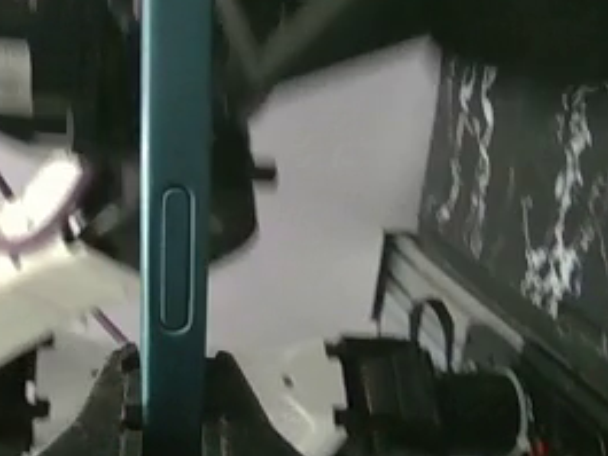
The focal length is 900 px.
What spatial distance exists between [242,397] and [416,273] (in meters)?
0.749

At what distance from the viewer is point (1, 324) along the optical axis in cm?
41.9

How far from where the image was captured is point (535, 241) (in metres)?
0.652

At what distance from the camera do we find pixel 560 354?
0.613 meters

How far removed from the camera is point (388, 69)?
2.844ft

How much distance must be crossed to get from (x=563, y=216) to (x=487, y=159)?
124 mm

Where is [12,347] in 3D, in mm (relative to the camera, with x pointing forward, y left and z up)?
(438, 147, -60)

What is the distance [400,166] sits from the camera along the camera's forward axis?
898 millimetres

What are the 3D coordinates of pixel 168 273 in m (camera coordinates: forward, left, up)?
(0.105, 0.016, -0.005)

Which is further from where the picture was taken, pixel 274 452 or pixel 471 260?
pixel 471 260

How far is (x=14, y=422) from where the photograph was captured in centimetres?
50.2

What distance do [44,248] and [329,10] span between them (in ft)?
0.763

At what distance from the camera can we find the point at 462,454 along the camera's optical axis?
618 mm

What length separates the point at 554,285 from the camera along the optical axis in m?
0.625

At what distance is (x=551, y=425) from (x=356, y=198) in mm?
352

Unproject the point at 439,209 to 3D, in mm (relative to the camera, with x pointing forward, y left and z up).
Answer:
(819, -117, 16)

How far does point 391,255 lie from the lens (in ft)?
3.026

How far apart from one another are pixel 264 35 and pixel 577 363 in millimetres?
450

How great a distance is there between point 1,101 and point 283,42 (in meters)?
0.130
